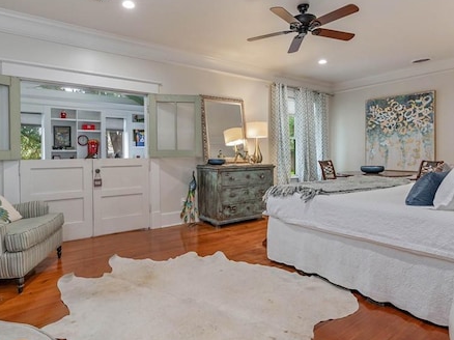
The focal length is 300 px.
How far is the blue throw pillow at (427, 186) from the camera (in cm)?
212.9
